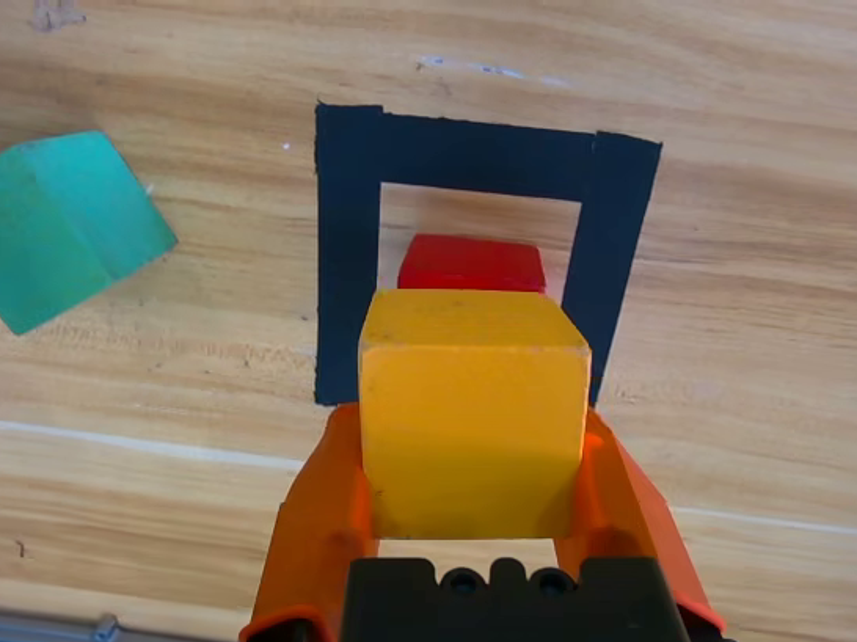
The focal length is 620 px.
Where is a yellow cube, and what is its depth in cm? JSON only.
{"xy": [474, 375], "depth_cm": 11.3}
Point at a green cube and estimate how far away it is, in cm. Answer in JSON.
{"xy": [55, 220], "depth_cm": 16.2}
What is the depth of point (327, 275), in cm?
20.7
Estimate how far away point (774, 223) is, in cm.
18.7
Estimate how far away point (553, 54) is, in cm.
17.1
